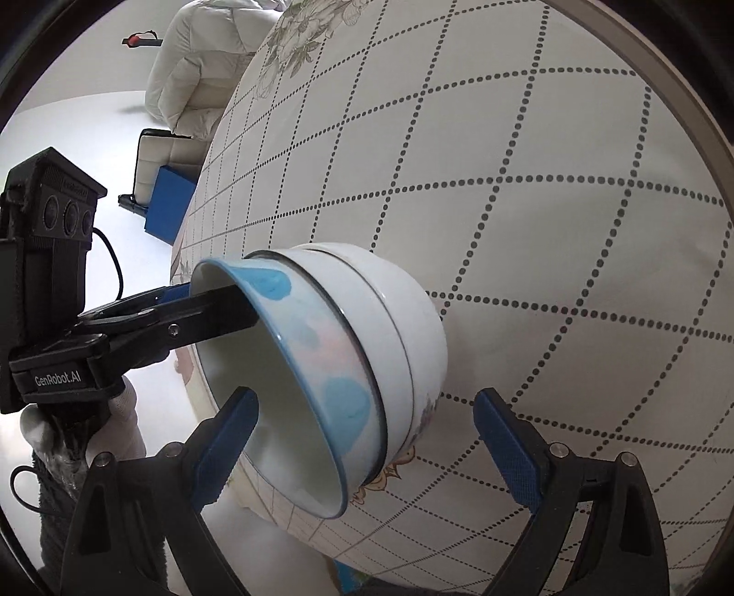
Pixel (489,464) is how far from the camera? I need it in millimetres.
140 mm

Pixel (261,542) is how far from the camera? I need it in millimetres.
639 mm

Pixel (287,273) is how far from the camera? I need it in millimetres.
86 mm

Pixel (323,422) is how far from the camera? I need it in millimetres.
63 mm

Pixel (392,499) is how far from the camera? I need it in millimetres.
207 mm

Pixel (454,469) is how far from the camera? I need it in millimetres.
158 mm

